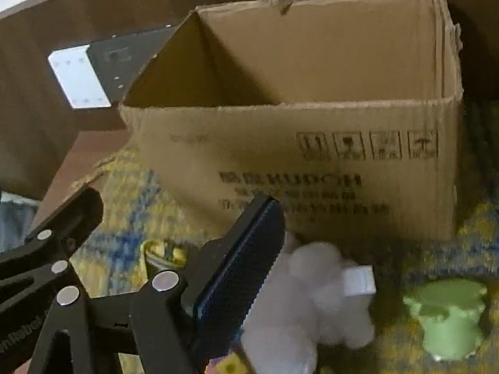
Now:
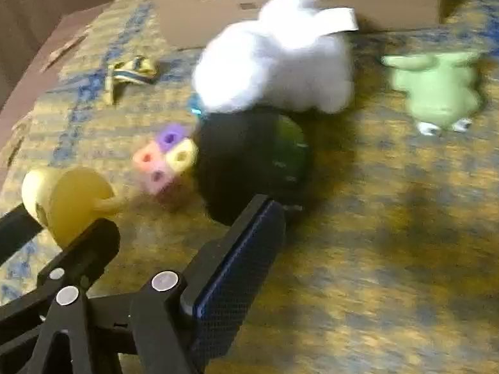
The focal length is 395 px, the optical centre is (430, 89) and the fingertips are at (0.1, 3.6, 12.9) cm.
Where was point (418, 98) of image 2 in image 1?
[432, 341]
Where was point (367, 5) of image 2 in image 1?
[383, 228]
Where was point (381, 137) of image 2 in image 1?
[401, 361]
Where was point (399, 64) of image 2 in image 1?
[416, 307]
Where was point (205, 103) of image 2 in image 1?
[255, 369]
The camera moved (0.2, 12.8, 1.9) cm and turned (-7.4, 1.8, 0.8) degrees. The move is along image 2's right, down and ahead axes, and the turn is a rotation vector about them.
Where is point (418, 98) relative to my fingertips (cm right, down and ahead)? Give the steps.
Match in image 1: (432, 341)
Lens distortion: too large to triangulate
Depth ≈ 21.8 cm
Right of the camera = (x - centre x) · depth / focal length = (418 - 430) · 21.8 / 395 = -0.7 cm
Down from the camera = (y - centre y) · depth / focal length = (98 - 89) · 21.8 / 395 = 0.5 cm
Offset = (right, down, depth) - fingertips = (-0.7, 0.5, 21.8) - (0.1, 3.6, 12.9) = (-0.8, -3.1, 8.9) cm
If I closed now, would that point be between the fingertips? no
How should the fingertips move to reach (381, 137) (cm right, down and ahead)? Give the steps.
Match in image 1: (401, 361)
Lens distortion: too large to triangulate
Depth ≈ 22.4 cm
Right of the camera = (x - centre x) · depth / focal length = (381 - 430) · 22.4 / 395 = -2.8 cm
Down from the camera = (y - centre y) · depth / focal length = (137 - 89) · 22.4 / 395 = 2.7 cm
Offset = (right, down, depth) - fingertips = (-2.8, 2.7, 22.4) - (0.1, 3.6, 12.9) = (-2.9, -0.9, 9.5) cm
If I closed now, would that point be between the fingertips? no
